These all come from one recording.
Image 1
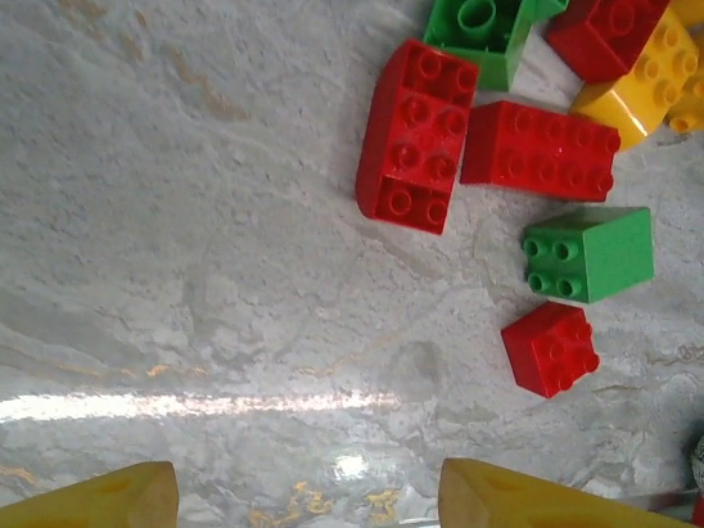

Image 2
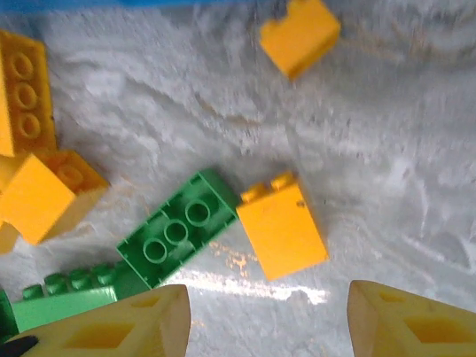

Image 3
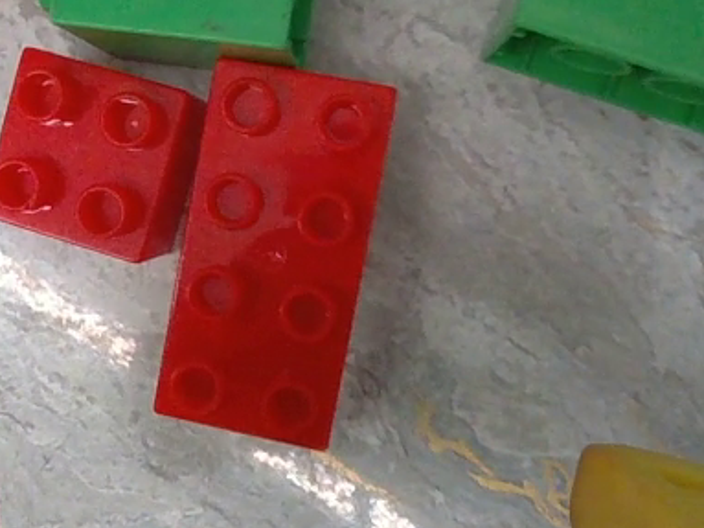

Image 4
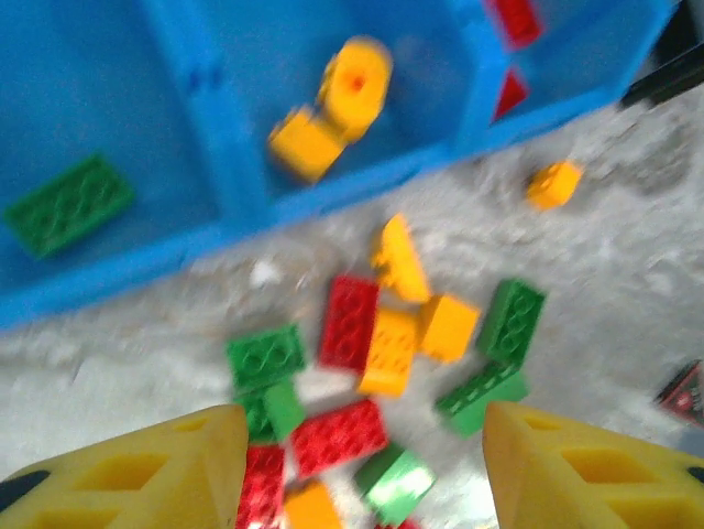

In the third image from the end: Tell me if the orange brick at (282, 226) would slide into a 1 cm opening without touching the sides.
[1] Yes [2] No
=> [2]
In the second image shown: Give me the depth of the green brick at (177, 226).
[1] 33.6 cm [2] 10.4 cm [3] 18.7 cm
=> [3]
